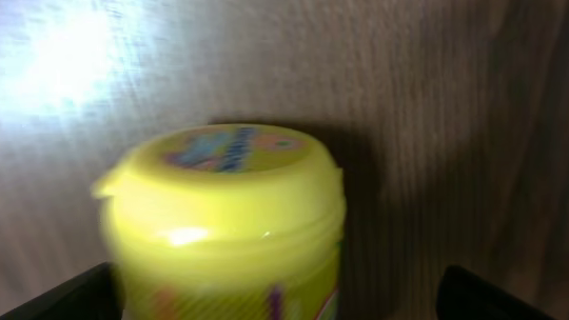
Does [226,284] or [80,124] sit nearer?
[226,284]

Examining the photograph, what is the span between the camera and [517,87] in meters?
0.11

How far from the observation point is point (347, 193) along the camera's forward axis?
0.12 m

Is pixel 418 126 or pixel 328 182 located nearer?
pixel 328 182

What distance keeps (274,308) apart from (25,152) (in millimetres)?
105

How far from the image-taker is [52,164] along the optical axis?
4.65 inches

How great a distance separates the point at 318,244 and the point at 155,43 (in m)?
0.08

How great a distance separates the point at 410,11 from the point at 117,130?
10.0 centimetres

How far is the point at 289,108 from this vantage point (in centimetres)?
11.1

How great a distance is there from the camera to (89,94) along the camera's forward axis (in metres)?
0.11

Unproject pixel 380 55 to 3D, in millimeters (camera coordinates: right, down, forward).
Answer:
(29, -32, 105)

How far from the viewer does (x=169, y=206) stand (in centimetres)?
6.7

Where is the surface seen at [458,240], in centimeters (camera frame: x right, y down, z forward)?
(6.5, 3.0, 12.7)

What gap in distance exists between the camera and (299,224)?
6.8 centimetres

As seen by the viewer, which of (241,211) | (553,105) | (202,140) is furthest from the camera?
(553,105)

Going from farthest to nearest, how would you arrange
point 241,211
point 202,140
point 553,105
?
point 553,105
point 202,140
point 241,211

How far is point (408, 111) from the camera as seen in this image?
0.11m

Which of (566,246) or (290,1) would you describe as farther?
(566,246)

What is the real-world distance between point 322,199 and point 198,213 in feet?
0.08

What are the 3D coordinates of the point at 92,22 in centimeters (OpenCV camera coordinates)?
(-5.8, -4.2, 10.2)

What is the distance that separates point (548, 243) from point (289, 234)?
11.6 cm

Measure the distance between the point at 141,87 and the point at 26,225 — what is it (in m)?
0.07

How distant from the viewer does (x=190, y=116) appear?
0.368 feet
